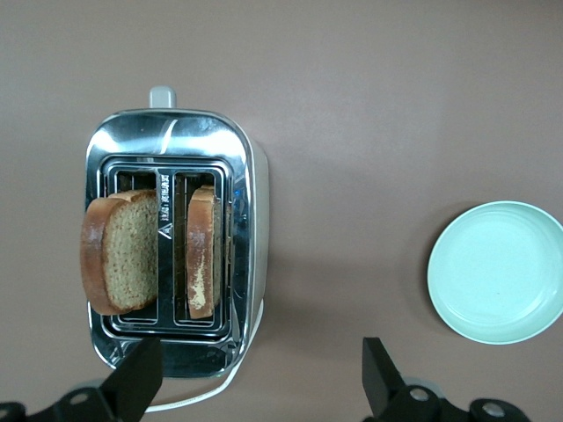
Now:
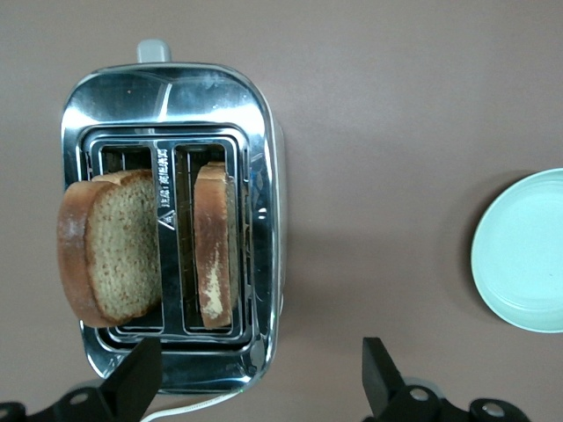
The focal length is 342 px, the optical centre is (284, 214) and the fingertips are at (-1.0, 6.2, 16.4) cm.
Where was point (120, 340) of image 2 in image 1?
[121, 329]
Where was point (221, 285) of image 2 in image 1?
[205, 282]
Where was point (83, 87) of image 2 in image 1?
[106, 124]
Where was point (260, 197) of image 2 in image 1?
[241, 215]
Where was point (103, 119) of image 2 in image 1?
[120, 149]
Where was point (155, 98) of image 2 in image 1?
[162, 136]
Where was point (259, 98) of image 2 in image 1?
[243, 138]
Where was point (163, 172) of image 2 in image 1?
[164, 193]
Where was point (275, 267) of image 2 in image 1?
[251, 272]
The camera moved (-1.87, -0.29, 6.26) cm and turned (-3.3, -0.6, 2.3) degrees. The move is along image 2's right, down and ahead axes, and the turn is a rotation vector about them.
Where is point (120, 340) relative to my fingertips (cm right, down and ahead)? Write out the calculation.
Same point in image 1: (121, 329)
Lens distortion: small
Corrected for the turn = (121, 329) rotated by (3.3, 0.6, -2.3) degrees = (132, 313)
Shift in y = 313 - 340 = -27 px
Pixels from centre = 313 - 214 = 99 px
Depth = (focal length * move down - pixels from centre * move ahead) / shift = (342 * (-0.29) - 99 * 6.26) / (-27) = (-99.18 - 619.74) / (-27) = -718.92 / (-27) = 26.6 cm
Right of the camera ≈ -12.9 cm
Down from the camera ≈ 9.9 cm
From the fingertips = (right, down, depth) - fingertips = (-12.9, 9.9, 26.6) - (-1.0, 6.2, 16.4) = (-11.9, 3.7, 10.2) cm
Is that point where the fingertips would close? no
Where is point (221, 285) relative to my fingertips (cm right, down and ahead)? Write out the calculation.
Same point in image 1: (205, 282)
Lens distortion: small
Corrected for the turn = (205, 282) rotated by (3.3, 0.6, -2.3) degrees = (212, 265)
Shift in y = 265 - 285 = -20 px
Pixels from centre = 265 - 214 = 51 px
Depth = (focal length * move down - pixels from centre * move ahead) / shift = (342 * (-0.29) - 51 * 6.26) / (-20) = (-99.18 - 319.26) / (-20) = -418.44 / (-20) = 20.9 cm
Right of the camera = (x - centre x) * depth / focal length = (221 - 284) * 20.9 / 342 = -3.8 cm
Down from the camera = (y - centre y) * depth / focal length = (285 - 214) * 20.9 / 342 = 4.3 cm
From the fingertips = (right, down, depth) - fingertips = (-3.8, 4.3, 20.9) - (-1.0, 6.2, 16.4) = (-2.8, -1.9, 4.5) cm
Is that point where the fingertips would close? no
